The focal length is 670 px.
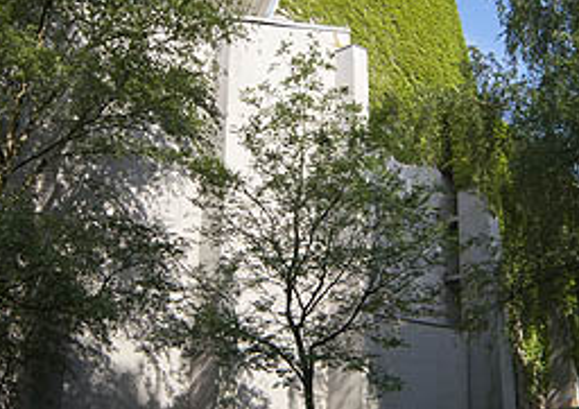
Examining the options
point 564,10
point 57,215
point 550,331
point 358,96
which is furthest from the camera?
point 550,331

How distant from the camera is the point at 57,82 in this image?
11.3 m

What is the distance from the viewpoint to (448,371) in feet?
64.3

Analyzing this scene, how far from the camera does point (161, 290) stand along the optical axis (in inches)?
461

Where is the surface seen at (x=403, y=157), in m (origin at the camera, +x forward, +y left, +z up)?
(13.53, -2.38, 0.96)

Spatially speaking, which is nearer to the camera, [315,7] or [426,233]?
[426,233]

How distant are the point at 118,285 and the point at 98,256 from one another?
291 cm

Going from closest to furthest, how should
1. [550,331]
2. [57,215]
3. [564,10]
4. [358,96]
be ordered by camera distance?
[57,215] < [564,10] < [358,96] < [550,331]

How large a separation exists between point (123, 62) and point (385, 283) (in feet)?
18.7

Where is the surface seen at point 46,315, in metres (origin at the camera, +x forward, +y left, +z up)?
(10.83, 3.61, -1.71)

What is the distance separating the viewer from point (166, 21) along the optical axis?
1175 centimetres

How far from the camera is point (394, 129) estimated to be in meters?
12.8

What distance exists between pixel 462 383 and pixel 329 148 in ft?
37.3

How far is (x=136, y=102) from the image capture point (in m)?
11.5

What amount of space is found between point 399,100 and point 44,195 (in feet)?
37.0

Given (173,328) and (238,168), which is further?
(238,168)

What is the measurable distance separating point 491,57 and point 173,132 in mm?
12659

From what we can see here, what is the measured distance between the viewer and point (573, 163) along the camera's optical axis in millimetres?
12232

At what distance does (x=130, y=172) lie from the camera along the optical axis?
15033 mm

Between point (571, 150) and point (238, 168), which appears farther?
point (238, 168)

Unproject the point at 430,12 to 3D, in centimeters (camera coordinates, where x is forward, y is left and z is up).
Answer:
(2567, -555, 738)

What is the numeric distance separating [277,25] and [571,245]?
30.4 ft

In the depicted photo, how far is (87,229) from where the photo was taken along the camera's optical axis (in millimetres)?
11048
